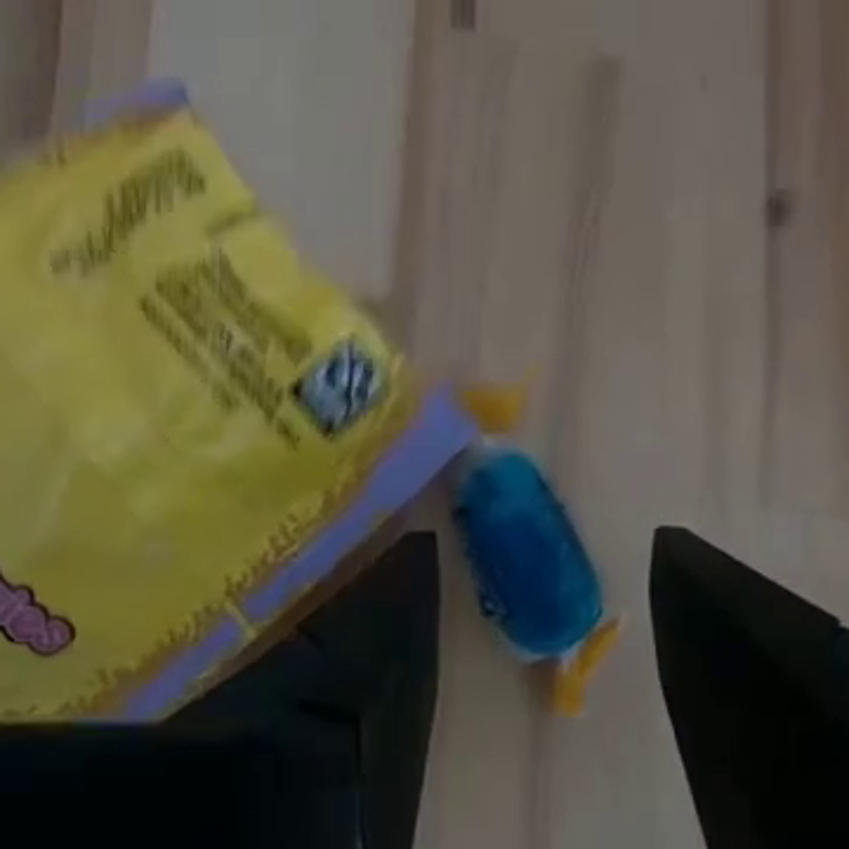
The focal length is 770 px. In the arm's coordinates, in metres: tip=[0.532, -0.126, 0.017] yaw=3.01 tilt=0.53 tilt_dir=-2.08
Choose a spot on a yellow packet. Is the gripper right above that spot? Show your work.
Yellow packet: pixel (83, 416)
Where the gripper would land: (515, 557)
Gap right in the image ≈ -0.062 m
Gap up in the image ≈ 0.019 m
Image right, in the arm's axes = (cos(yaw), sin(yaw)) = (cos(3.01), sin(3.01)) = (-0.991, 0.131)
Image up, in the arm's axes = (-sin(yaw), cos(yaw)) = (-0.131, -0.991)
Move = gap right × image right + gap up × image up = -0.062 × (-0.991, 0.131) + 0.019 × (-0.131, -0.991) = (0.059, -0.027) m
New position = tip + move = (0.532, -0.126) + (0.059, -0.027) = (0.591, -0.153) m
Distance to move = √(0.059² + (-0.027)²) = 0.065 m
Lined up (within 0.02 m)? 0.065 ≥ 0.02, so no
